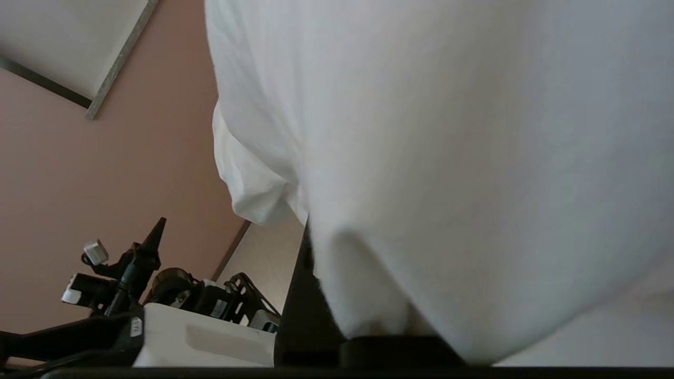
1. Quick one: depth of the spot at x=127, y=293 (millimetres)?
Roughly 694 mm
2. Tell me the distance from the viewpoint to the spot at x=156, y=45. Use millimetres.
Roughly 1488 mm
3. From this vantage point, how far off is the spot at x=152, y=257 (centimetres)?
Roughly 72.5 cm
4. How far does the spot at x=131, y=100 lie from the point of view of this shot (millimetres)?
Roughly 1518 mm
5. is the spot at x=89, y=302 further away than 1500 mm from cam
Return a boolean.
False
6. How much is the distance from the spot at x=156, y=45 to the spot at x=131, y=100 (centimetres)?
Roughly 27.5 cm
